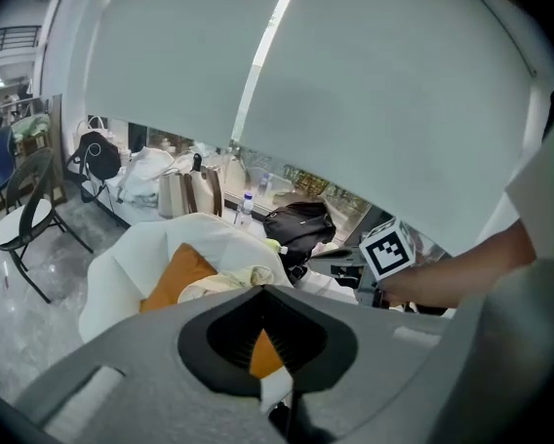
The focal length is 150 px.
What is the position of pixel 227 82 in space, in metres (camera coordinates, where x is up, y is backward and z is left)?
(0.587, -0.450, 0.198)

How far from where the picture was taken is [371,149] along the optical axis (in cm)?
52.4

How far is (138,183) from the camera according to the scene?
1.681 ft

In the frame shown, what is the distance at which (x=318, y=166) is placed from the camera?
60.1cm

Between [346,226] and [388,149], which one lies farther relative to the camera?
[346,226]

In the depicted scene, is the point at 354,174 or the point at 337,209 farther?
the point at 337,209

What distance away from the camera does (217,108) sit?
1.689ft

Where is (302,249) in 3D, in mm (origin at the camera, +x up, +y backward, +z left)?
(-122, -655, -116)

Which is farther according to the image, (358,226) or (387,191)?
(358,226)

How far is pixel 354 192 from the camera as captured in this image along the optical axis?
631 millimetres

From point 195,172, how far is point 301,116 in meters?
0.52

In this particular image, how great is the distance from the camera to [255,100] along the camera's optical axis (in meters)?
0.49

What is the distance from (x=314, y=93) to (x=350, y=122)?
0.597ft

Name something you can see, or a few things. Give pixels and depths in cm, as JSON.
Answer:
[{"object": "garment", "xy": [224, 283], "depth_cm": 43.0}]

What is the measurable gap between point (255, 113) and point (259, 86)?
0.12 meters

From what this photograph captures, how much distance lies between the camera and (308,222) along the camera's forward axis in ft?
2.50

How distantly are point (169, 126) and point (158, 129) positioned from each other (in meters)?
0.09

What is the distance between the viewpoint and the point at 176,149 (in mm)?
1020
